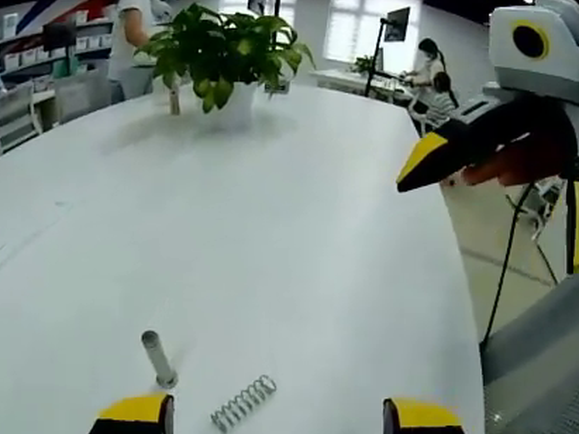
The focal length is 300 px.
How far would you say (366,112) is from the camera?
3.926ft

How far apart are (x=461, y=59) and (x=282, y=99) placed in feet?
15.00

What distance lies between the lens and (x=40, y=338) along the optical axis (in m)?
0.18

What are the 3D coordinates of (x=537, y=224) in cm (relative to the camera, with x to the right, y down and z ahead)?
(266.4, -4.7, 239.9)

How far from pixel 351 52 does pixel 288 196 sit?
5306mm

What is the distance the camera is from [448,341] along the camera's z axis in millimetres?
244

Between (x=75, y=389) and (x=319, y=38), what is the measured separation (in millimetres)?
5788

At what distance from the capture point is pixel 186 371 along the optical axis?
194mm

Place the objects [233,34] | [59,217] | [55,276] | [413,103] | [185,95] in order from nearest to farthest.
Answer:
1. [55,276]
2. [59,217]
3. [233,34]
4. [185,95]
5. [413,103]

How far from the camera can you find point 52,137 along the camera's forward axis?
0.69m

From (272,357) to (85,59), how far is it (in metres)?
5.91

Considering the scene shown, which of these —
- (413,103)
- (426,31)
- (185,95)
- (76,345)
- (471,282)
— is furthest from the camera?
(426,31)

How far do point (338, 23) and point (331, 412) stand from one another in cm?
578.8

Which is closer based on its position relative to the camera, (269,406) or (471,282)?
(269,406)

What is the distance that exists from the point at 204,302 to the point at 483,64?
5.51m

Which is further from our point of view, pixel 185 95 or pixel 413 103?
pixel 413 103

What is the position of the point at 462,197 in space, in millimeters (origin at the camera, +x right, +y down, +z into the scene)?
(1735, -250, 2647)

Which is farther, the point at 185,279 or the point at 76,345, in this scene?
the point at 185,279

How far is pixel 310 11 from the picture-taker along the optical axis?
4612mm

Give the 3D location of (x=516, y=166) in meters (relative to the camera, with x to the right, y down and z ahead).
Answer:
(0.171, -0.046, 0.177)

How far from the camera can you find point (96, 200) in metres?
0.39

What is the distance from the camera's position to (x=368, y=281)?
30.6 cm

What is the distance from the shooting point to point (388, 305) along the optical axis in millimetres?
279
